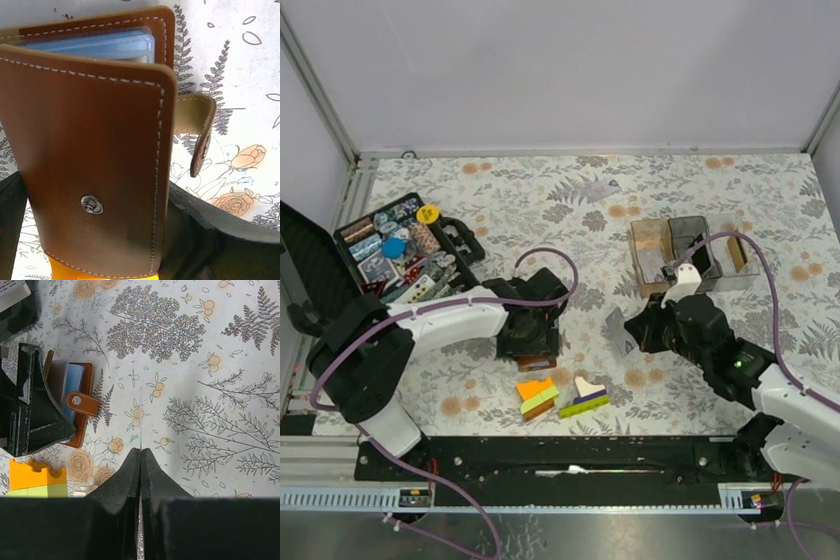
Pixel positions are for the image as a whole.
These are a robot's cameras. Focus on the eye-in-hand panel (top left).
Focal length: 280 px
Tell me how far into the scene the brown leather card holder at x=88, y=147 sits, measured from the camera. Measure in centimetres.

The camera is 8.8 centimetres from the brown leather card holder at x=88, y=147.

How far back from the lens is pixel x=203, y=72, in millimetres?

Close to 132 millimetres.

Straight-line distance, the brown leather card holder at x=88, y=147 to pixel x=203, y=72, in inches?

It comes to 2.8 inches.

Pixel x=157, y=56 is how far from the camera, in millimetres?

Estimated at 111 millimetres.

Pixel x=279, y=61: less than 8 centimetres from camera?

Nope.

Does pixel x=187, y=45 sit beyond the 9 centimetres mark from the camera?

Yep.

